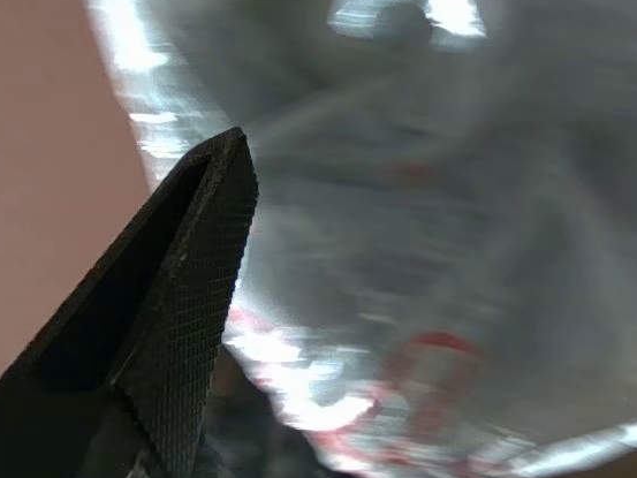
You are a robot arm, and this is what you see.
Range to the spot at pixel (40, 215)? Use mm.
Approx. 865 millimetres
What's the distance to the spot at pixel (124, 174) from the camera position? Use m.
Approx. 0.848 metres
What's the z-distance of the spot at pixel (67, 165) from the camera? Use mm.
Approx. 855 millimetres
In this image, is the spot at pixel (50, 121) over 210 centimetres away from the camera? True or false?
False
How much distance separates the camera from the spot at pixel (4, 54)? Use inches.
Approx. 32.0 inches
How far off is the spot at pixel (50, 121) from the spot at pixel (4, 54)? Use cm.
Approx. 7.7 centimetres
